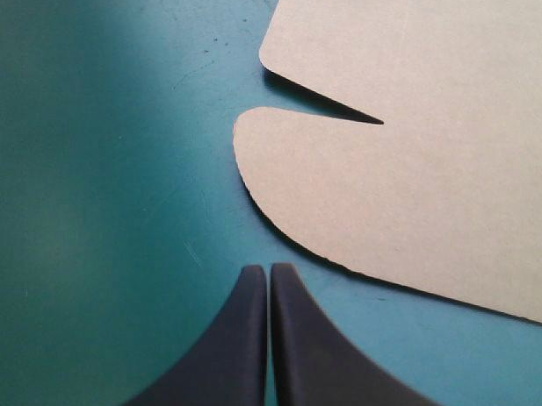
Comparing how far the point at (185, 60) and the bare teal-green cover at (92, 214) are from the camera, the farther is the point at (185, 60).
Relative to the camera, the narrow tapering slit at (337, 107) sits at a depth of 299 mm.
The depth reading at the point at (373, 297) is 241 mm.
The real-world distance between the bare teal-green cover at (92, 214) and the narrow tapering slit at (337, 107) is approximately 178 mm.
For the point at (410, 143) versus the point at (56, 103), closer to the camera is the point at (410, 143).
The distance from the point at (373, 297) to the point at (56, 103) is 264 mm.
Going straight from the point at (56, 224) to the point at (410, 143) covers 233 mm.
